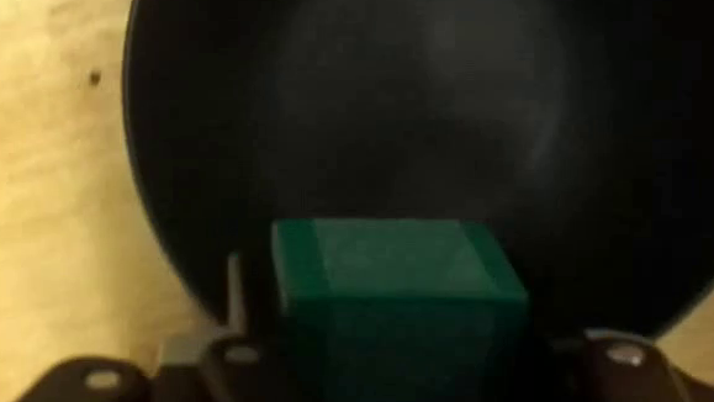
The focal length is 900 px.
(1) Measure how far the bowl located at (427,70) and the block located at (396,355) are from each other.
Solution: ~0.195 m
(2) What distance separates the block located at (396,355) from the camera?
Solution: ~0.140 m
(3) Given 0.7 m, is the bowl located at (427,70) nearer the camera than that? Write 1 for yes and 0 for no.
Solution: 1
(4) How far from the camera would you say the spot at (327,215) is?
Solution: ~0.325 m
